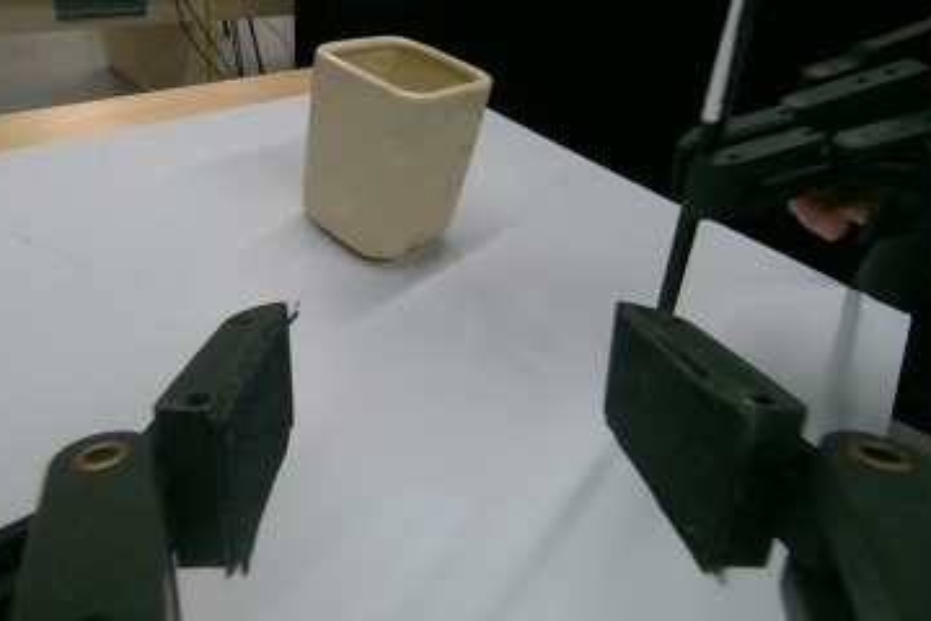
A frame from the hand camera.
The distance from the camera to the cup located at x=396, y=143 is 29.0 cm.
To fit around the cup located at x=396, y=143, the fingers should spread 9.7 cm.
